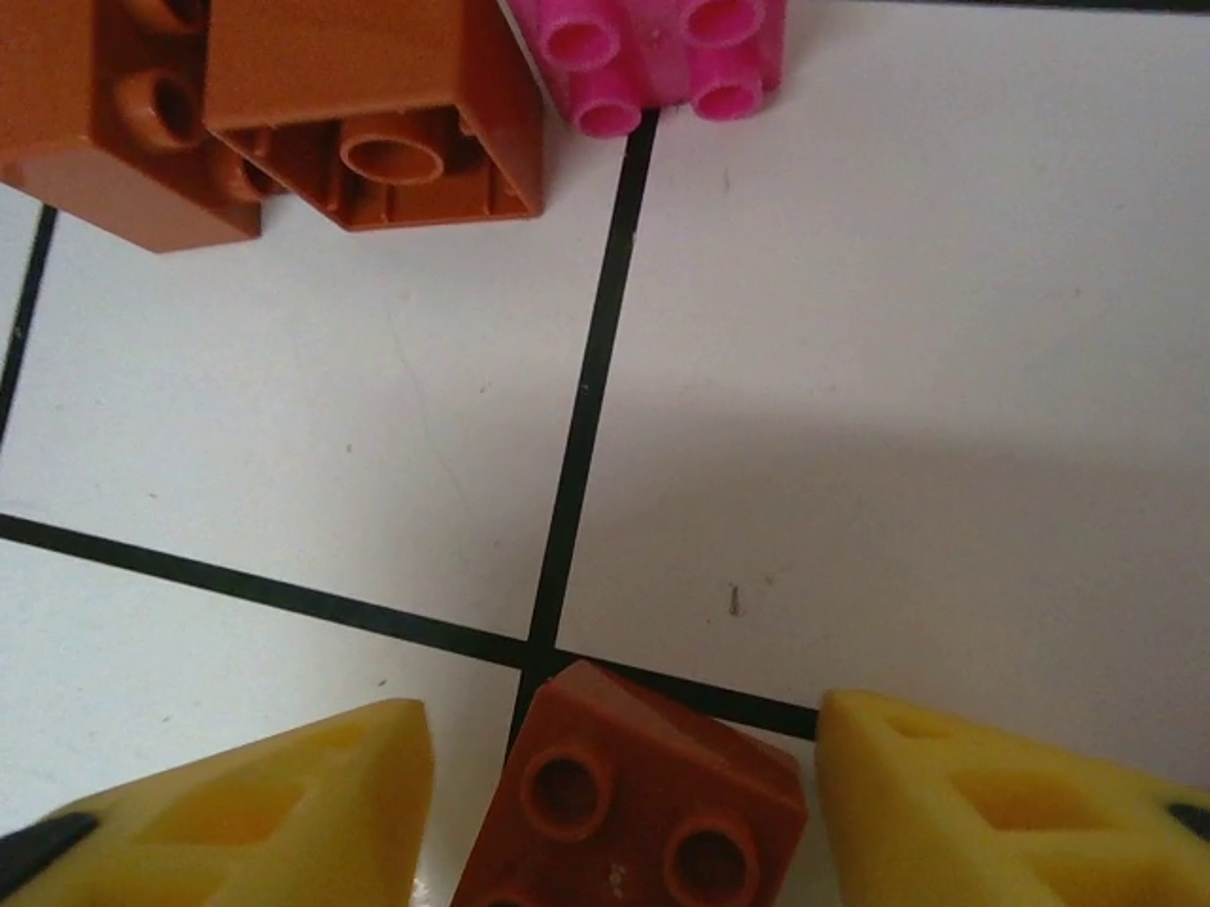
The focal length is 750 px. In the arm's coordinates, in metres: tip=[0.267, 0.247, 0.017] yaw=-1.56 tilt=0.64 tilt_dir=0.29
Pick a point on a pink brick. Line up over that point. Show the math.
Pink brick: at (662, 48)
Spot straight below the gripper: (621, 736)
Offset right in the image ≈ 0.010 m
Offset up in the image ≈ 0.083 m
Image right, in the arm's axes = (cos(yaw), sin(yaw)) = (cos(-1.56), sin(-1.56)) = (0.011, -1.000)
Image up, in the arm's axes = (-sin(yaw), cos(yaw)) = (1.000, 0.011)
Move = offset right · image right + offset up · image up = 0.010 · (0.011, -1.000) + 0.083 · (1.000, 0.011) = (0.083, -0.009) m
Target = tip + move = (0.267, 0.247) + (0.083, -0.009) = (0.350, 0.238) m
Length of the move = √(0.083² + (-0.009)²) = 0.083 m
Already lined up (within 0.02 m)? 0.083 ≥ 0.02, so no
